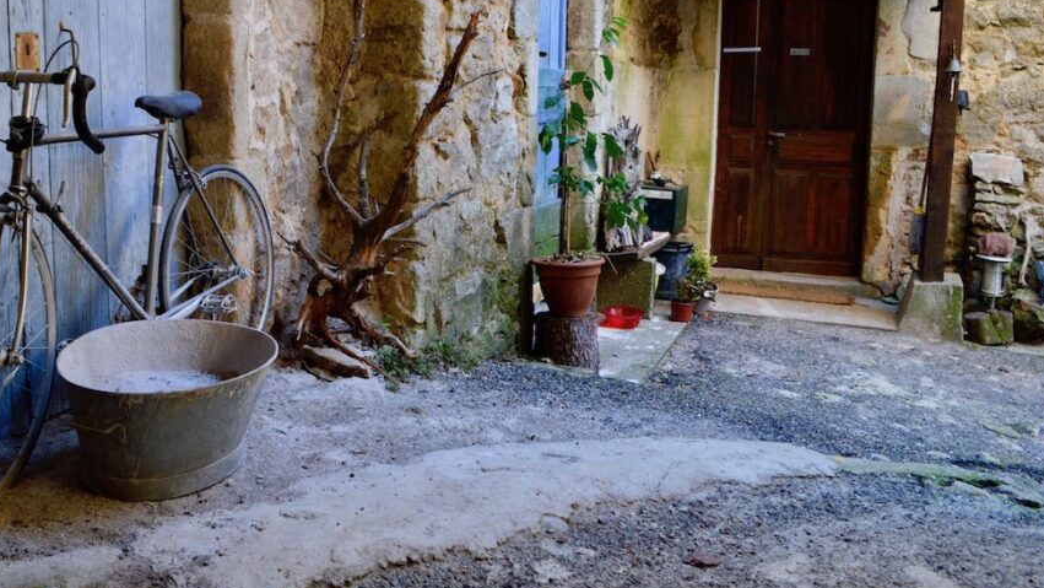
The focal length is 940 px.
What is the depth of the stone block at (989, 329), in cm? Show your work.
Edge pixels: (964, 327), (1013, 327)
Actual span ≈ 28.5 cm
Span in the image = 1013 - 964 = 49 px
Depth = focal length × actual span / span in the image = 940 × 28.5 / 49 = 546.7 cm
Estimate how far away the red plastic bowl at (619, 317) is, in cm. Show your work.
Edge pixels: (602, 313), (642, 318)
Actual span ≈ 22.8 cm
Span in the image = √((642 - 602)² + (318 - 313)²) = 40 px
Depth = focal length × actual span / span in the image = 940 × 22.8 / 40 = 535.8 cm
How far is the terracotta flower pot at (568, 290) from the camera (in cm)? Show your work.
Edge pixels: (532, 261), (604, 261)
Actual span ≈ 32.6 cm
Span in the image = 604 - 532 = 72 px
Depth = focal length × actual span / span in the image = 940 × 32.6 / 72 = 425.6 cm
